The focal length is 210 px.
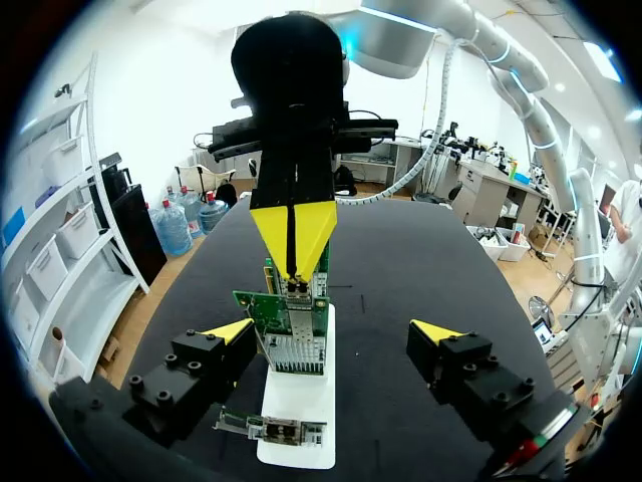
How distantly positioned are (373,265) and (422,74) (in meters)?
3.045

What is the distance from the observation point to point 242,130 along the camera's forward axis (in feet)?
0.427

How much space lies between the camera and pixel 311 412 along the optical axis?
17.6 centimetres

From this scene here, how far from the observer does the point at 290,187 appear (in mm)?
125

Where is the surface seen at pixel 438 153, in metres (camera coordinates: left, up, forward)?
(-1.220, 1.046, 2.003)

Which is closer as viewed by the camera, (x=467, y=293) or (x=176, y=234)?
(x=467, y=293)

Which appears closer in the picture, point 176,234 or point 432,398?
point 432,398

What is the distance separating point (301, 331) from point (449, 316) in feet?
0.851

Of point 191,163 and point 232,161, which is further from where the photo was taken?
point 232,161

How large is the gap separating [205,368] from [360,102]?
9.760 ft

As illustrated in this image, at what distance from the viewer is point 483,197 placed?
4.974 ft

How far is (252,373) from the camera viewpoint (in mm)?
211

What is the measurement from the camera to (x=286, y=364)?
189mm

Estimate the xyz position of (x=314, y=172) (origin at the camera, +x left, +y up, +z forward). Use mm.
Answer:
(10, 45, 125)

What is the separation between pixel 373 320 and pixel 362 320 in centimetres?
1.7

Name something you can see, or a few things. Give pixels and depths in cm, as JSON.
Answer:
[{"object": "green card", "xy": [292, 321], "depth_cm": 14.4}]

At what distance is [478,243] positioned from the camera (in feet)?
1.528

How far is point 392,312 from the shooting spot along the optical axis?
0.301 metres
